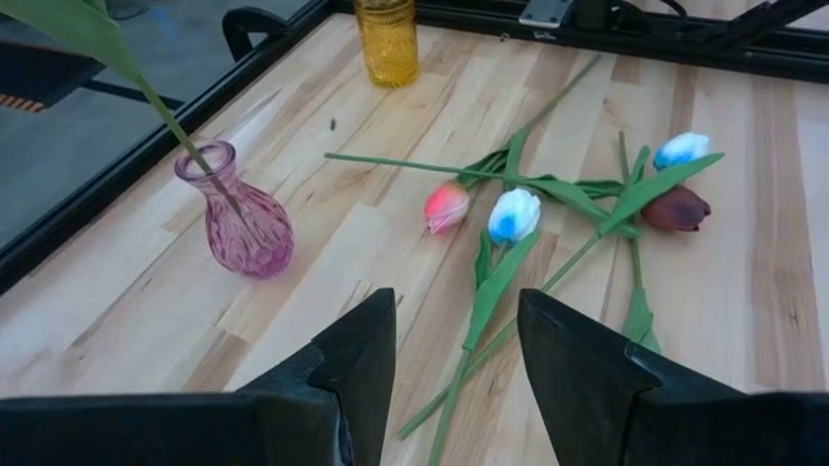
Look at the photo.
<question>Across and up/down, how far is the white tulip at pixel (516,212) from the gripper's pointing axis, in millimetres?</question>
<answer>The in-plane displacement from the gripper axis to the white tulip at pixel (516,212) amounts to 63 millimetres right and 36 millimetres down.</answer>
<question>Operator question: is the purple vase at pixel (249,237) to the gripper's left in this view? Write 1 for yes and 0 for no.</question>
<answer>1</answer>
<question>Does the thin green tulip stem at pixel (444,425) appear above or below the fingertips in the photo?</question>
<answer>The thin green tulip stem at pixel (444,425) appears below the fingertips in the photo.</answer>
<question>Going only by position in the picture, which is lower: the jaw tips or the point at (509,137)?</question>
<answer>In the picture, the jaw tips appear lower than the point at (509,137).</answer>
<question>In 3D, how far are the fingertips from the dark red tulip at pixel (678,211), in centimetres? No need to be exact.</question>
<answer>The gap is 28 centimetres.</answer>
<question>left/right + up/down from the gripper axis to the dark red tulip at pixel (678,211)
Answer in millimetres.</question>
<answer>Move the gripper 184 millimetres right and 33 millimetres down.</answer>
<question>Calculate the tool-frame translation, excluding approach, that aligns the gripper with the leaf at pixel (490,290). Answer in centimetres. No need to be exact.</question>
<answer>To center the leaf at pixel (490,290) on the tool axis, the gripper moves 4 centimetres right and 8 centimetres down.</answer>
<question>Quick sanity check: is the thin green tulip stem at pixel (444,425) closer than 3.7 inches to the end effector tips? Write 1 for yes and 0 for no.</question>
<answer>0</answer>
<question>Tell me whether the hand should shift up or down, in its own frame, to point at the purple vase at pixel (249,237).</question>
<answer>In the gripper frame, pointing straight at the purple vase at pixel (249,237) requires the gripper to move down.</answer>
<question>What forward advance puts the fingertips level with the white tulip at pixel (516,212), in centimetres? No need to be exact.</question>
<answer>Approx. 21 centimetres.</answer>
